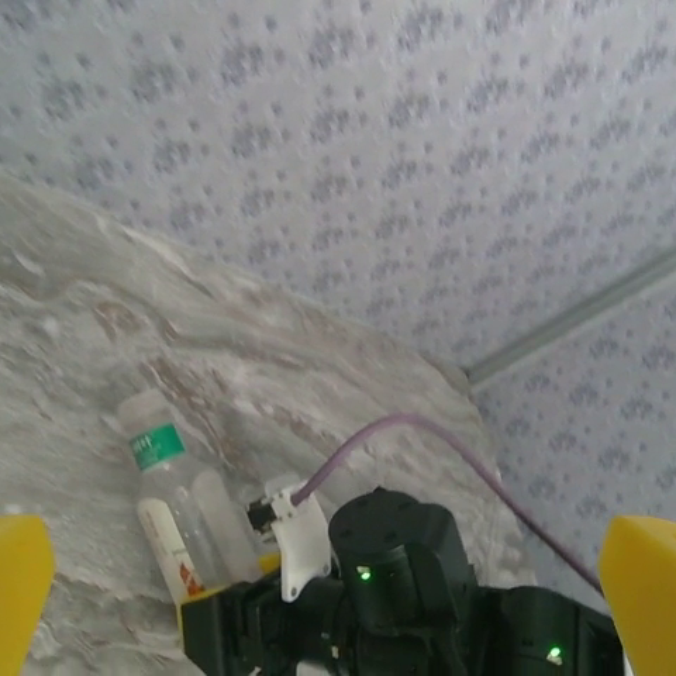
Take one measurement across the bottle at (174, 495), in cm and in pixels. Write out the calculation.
Actual span ≈ 7.2 cm
Opposite edges: (137, 511), (220, 477)
Span in pixels = √((220 - 137)² + (511 - 477)²) = 90 px
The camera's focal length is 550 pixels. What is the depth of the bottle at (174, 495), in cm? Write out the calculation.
Distance from the camera = focal length · actual span / span in pixels = 550 · 7.2 / 90 = 44.0 cm
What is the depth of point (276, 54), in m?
0.522
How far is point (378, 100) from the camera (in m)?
0.580
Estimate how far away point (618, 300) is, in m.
0.914
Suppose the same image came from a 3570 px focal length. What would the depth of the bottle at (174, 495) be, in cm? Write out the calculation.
Distance from the camera = focal length · actual span / span in pixels = 3570 · 7.2 / 90 = 285.6 cm
